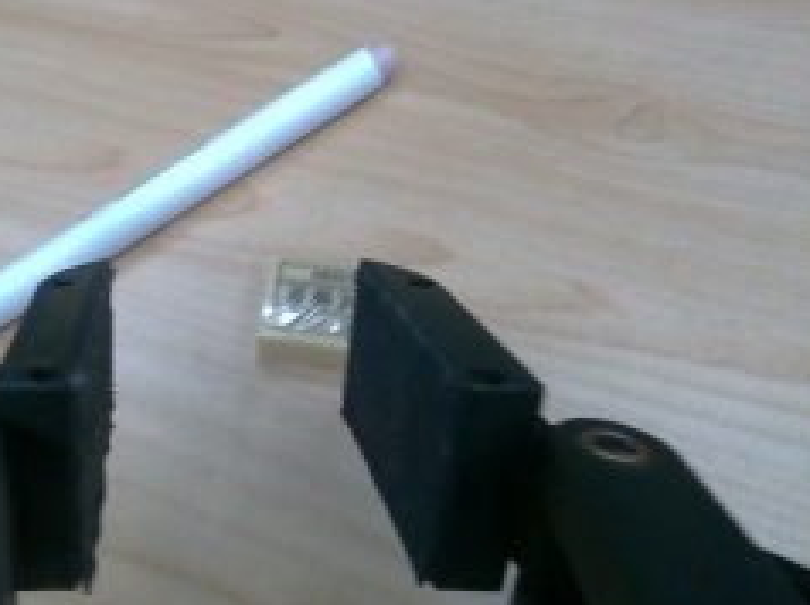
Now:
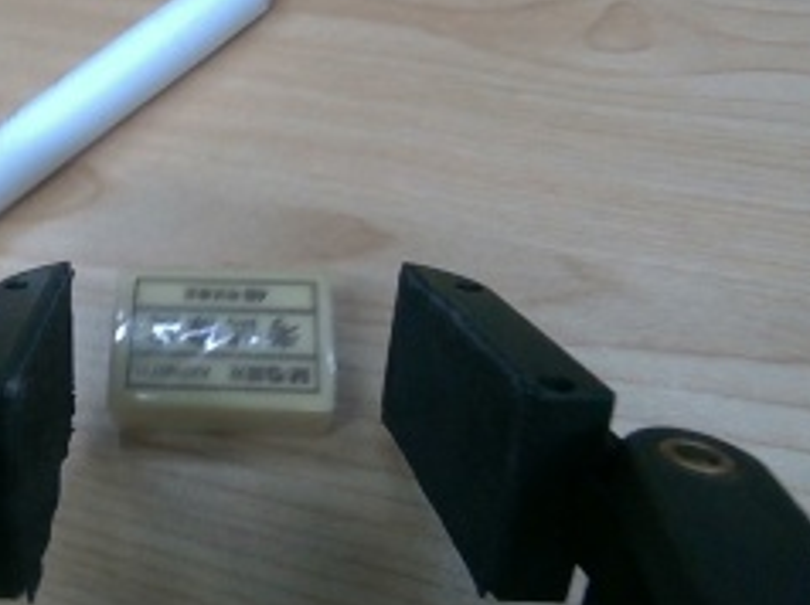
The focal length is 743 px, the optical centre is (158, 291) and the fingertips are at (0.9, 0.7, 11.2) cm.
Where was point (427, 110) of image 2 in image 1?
[490, 169]
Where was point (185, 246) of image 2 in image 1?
[310, 245]
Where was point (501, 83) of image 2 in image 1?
[548, 155]
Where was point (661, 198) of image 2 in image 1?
[650, 247]
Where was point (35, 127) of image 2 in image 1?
[208, 159]
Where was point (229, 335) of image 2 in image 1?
[337, 303]
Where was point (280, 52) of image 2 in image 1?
[389, 117]
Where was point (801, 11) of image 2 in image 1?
[782, 123]
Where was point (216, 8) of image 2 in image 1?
[345, 85]
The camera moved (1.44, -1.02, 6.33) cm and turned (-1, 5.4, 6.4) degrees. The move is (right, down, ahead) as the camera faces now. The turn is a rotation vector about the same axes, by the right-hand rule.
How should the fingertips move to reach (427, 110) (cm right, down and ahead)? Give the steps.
In image 1: (490, 169)
Lens distortion: small
With the camera's turn undone = (490, 169) rotated by (1, -5.4, -6.4) degrees = (395, 129)
Disparity in x = 395 - 427 = -32 px
Pixels from centre = 395 - 158 = 237 px
Depth = (focal length · move right - pixels from centre · move ahead) / disparity = (743 · 1.44 - 237 · 6.33) / (-32) = (1069.92 - 1500.21) / (-32) = -430.29 / (-32) = 13.4 cm
Right of the camera = (x - centre x) · depth / focal length = (427 - 158) · 13.4 / 743 = 4.9 cm
Down from the camera = (y - centre y) · depth / focal length = (110 - 291) · 13.4 / 743 = -3.3 cm
From the fingertips = (right, down, depth) - fingertips = (4.9, -3.3, 13.4) - (0.9, 0.7, 11.2) = (4.0, -4.0, 2.2) cm
Between the fingers? no
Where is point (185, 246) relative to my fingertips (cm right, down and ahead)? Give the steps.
In image 1: (310, 245)
Lens distortion: small
With the camera's turn undone = (310, 245) rotated by (1, -5.4, -6.4) degrees = (232, 220)
Disparity in x = 232 - 185 = 47 px
Pixels from centre = 232 - 158 = 74 px
Depth = (focal length · move right - pixels from centre · move ahead) / disparity = (743 · 1.44 - 74 · 6.33) / 47 = (1069.92 - 468.42) / 47 = 601.5 / 47 = 12.8 cm
Right of the camera = (x - centre x) · depth / focal length = (185 - 158) · 12.8 / 743 = 0.5 cm
Down from the camera = (y - centre y) · depth / focal length = (246 - 291) · 12.8 / 743 = -0.8 cm
From the fingertips = (right, down, depth) - fingertips = (0.5, -0.8, 12.8) - (0.9, 0.7, 11.2) = (-0.4, -1.5, 1.6) cm
Between the fingers? no
